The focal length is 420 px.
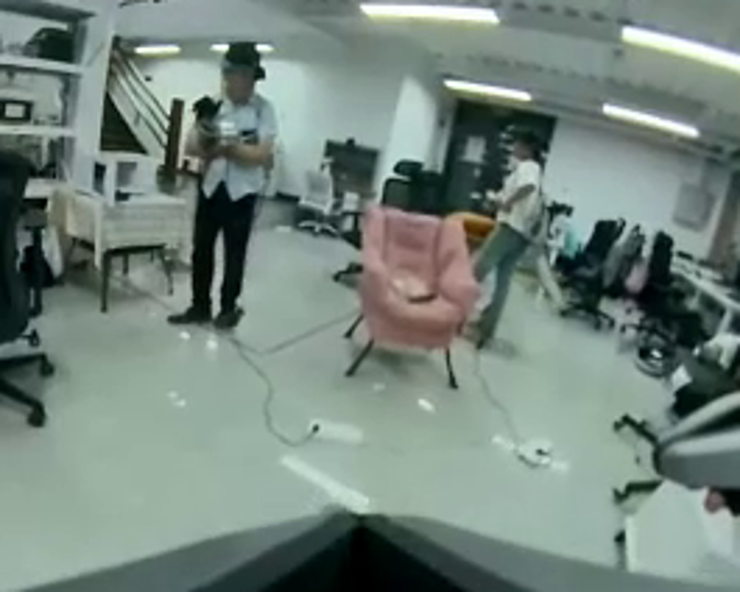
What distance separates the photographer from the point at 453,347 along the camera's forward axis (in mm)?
2900

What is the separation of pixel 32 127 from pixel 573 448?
366.9 centimetres

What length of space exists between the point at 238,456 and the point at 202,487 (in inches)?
8.12

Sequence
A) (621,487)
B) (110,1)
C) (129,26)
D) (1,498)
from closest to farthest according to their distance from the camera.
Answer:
1. (1,498)
2. (621,487)
3. (110,1)
4. (129,26)

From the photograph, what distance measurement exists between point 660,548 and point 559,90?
5.27m

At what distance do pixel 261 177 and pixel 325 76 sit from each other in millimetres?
3791

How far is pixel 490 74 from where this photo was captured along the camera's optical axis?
5.05 metres

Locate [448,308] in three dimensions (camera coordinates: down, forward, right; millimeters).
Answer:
(65, 2225, 417)

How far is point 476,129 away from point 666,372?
12.479 feet

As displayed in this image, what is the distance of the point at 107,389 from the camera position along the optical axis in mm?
1599

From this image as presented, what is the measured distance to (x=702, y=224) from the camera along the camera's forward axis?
4.81 meters

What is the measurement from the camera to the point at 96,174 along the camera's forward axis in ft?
6.81

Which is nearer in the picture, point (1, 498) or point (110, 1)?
point (1, 498)

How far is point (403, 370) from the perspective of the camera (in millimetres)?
2427

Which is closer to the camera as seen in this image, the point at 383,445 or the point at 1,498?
the point at 1,498

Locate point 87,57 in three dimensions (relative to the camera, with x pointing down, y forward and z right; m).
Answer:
(-1.786, 2.506, -2.045)

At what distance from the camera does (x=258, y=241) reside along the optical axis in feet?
14.93

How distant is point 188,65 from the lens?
17.502 ft

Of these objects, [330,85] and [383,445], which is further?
[330,85]

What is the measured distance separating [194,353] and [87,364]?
0.53m

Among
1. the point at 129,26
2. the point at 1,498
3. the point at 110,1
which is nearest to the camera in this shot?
the point at 1,498

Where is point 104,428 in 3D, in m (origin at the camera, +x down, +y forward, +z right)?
(0.500, 1.381, -1.003)

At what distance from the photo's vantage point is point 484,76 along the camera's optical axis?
507.8cm
